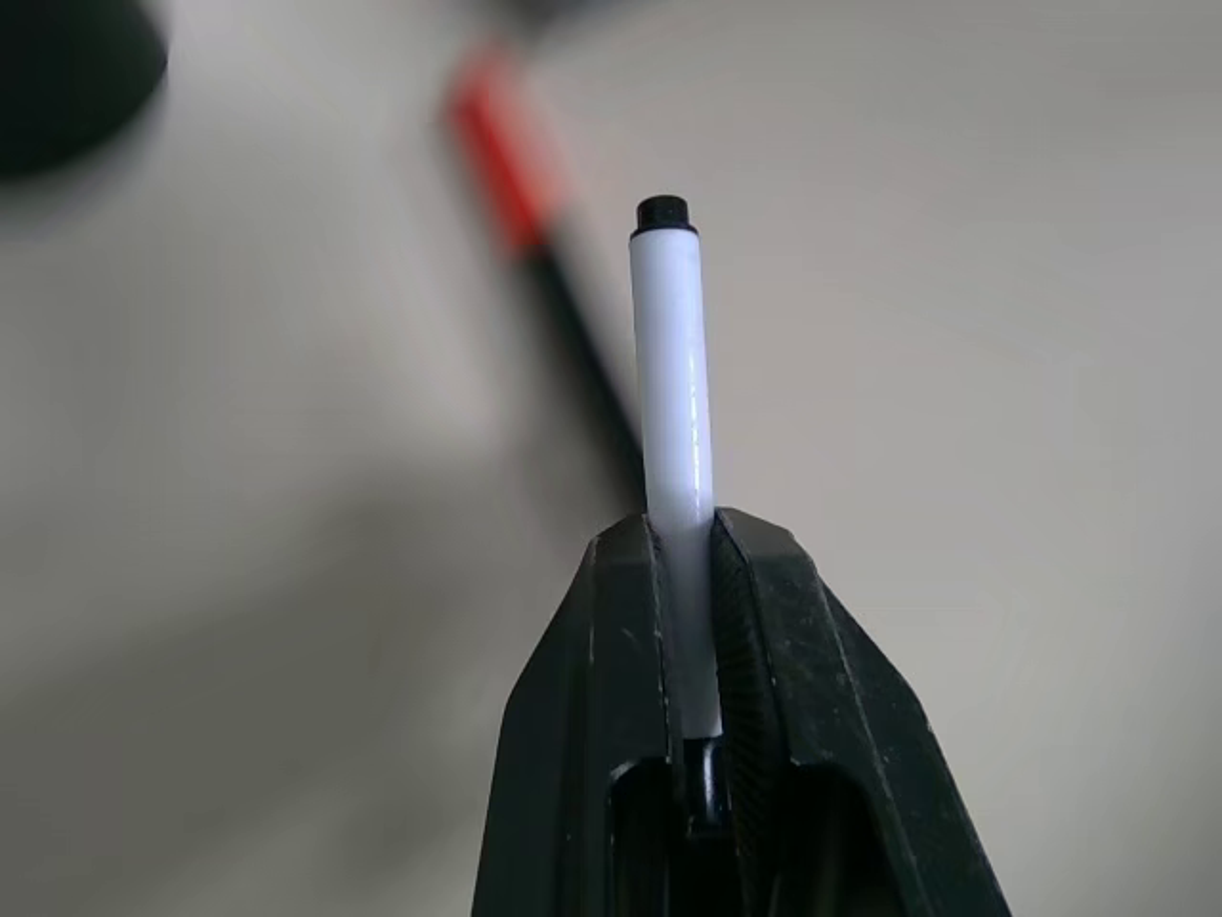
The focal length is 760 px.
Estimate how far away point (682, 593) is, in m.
0.09
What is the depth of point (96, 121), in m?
0.14
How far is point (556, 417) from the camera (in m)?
0.14
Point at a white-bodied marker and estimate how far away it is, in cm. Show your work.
Pixel: (663, 249)
Endpoints: (661, 197), (692, 738)
Span in pixels = √((692 − 661)² + (738 − 197)²) = 542 px
Physical span ≈ 6.6 cm
Distance from the camera = focal length × physical span ÷ span in pixels = 760 × 6.6 ÷ 542 = 9.3 cm
